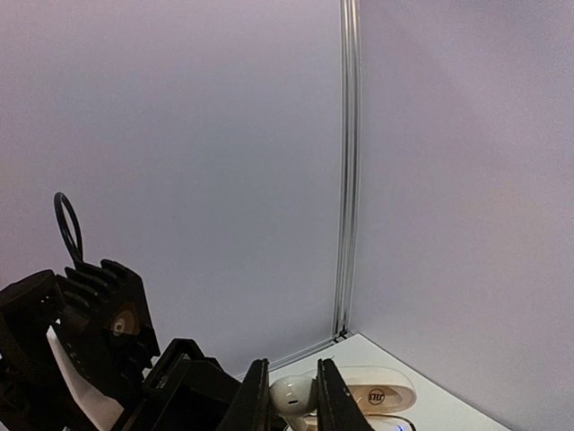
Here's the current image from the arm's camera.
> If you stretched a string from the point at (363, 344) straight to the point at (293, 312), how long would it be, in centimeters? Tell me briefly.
About 20.2 cm apart.
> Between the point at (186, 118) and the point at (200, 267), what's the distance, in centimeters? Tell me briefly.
My estimate is 27.8 cm.
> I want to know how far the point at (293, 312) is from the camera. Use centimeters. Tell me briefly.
I'd say 72.4 cm.
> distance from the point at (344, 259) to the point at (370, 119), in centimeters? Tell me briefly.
34.4 cm or so.
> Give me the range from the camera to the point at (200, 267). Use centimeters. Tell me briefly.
Roughly 57.1 cm from the viewpoint.
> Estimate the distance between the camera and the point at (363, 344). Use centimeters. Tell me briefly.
It's roughly 72.2 cm from the lens.
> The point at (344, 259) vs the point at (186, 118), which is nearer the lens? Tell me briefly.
The nearer one is the point at (186, 118).
